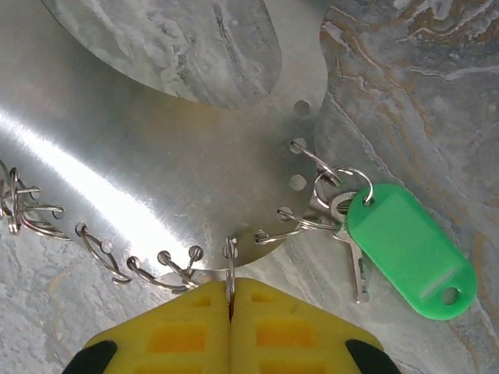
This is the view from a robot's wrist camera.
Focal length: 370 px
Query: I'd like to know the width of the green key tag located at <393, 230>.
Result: Approximately 2.2 cm
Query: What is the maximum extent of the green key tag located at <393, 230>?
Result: Approximately 4.7 cm
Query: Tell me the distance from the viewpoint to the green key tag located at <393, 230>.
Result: Approximately 11.2 cm
